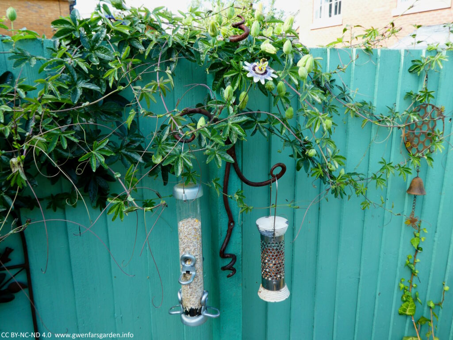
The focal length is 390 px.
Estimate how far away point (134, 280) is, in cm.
103.0
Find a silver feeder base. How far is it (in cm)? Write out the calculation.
Location: (198, 318)
Edges: (169, 310), (220, 313)
Size in pixels = sqrt((220 - 169)^2 + (313 - 310)^2) = 51 px
Actual size ≈ 12.2 cm
Depth = focal length * actual size / size in pixels = 390 * 12.2 / 51 = 93.3 cm
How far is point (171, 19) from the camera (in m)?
0.877
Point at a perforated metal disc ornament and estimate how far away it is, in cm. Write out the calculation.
Location: (422, 129)
Edges: (409, 152), (435, 106)
Size in pixels = sqrt((435 - 409)^2 + (152 - 106)^2) = 53 px
Actual size ≈ 16.0 cm
Depth = focal length * actual size / size in pixels = 390 * 16.0 / 53 = 117.7 cm
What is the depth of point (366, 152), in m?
1.152
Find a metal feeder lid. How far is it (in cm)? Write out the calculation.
Location: (269, 226)
Edges: (256, 225), (287, 226)
Size in pixels = sqrt((287 - 256)^2 + (226 - 225)^2) = 31 px
Actual size ≈ 7.4 cm
Depth = focal length * actual size / size in pixels = 390 * 7.4 / 31 = 93.1 cm
